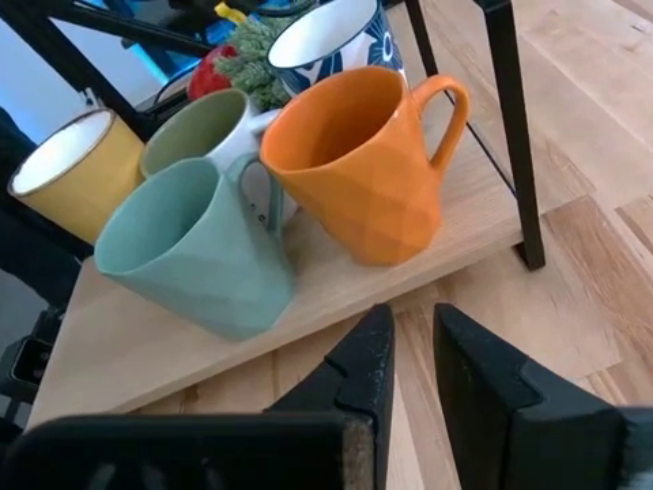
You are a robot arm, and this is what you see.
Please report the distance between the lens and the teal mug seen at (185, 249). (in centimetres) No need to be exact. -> 23
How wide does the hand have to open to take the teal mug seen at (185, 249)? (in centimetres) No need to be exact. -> 11
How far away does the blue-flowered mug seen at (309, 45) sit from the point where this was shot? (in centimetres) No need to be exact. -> 31
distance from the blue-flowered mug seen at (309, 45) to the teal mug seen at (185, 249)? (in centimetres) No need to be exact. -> 17
